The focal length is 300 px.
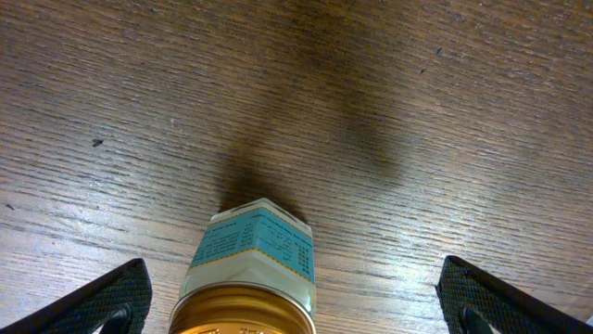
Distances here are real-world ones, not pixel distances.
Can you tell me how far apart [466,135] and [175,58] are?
0.329 ft

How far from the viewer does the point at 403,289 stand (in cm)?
13.3

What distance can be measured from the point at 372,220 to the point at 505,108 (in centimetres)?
6.0

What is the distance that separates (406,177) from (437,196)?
0.60 inches

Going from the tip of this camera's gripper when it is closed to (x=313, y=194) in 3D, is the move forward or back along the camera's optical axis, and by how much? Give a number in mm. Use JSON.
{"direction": "forward", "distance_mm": 19}

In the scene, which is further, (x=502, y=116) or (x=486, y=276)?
(x=502, y=116)

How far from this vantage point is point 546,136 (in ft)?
0.341

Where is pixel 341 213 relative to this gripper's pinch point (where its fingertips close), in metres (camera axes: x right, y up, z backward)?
(0.018, 0.016, -0.022)

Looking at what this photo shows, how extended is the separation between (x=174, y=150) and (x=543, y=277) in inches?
6.40

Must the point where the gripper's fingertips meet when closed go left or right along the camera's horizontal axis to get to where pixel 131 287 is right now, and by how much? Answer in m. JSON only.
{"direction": "left", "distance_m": 0.047}

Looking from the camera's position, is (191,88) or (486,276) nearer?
(486,276)

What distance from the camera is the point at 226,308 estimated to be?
70mm

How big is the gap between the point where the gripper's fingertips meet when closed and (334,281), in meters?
0.044

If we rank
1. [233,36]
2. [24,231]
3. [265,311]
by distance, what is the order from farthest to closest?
1. [24,231]
2. [233,36]
3. [265,311]

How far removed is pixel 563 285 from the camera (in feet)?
0.435

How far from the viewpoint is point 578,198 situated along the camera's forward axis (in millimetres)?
114

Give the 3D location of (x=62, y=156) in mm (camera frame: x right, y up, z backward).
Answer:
(-85, 4, -107)

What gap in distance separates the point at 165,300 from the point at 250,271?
8.3 centimetres

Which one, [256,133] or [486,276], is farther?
[256,133]

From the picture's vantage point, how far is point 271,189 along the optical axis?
0.113 m

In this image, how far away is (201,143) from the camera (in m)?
0.105

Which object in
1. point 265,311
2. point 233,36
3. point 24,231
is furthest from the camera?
point 24,231

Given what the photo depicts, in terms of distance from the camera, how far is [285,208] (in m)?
0.116

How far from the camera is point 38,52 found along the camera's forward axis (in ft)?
0.307

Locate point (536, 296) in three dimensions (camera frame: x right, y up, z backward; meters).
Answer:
(0.108, -0.058, -0.135)

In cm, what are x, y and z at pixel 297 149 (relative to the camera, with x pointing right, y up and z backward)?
(0.0, 0.6, -10.6)
